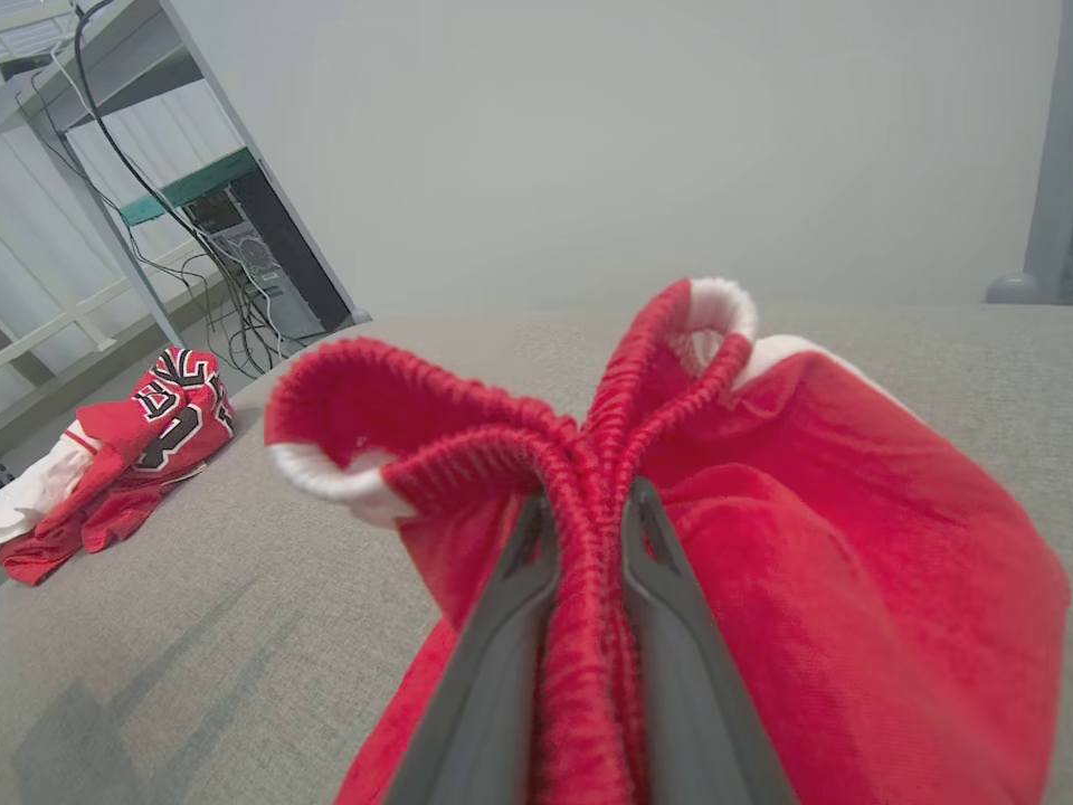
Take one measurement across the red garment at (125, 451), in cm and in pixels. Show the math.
Physical span ≈ 19.7 cm
Opposite edges: (5, 569), (216, 364)
Span in pixels = √((216 − 5)² + (569 − 364)²) = 294 px
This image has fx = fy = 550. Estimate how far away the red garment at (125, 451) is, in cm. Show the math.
Depth = focal length × physical span ÷ span in pixels = 550 × 19.7 ÷ 294 = 36.9 cm
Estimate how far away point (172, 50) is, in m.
0.880
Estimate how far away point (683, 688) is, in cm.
6.2
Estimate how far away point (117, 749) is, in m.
0.230
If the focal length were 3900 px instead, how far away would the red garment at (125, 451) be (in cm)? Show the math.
Depth = focal length × physical span ÷ span in pixels = 3900 × 19.7 ÷ 294 = 261.3 cm
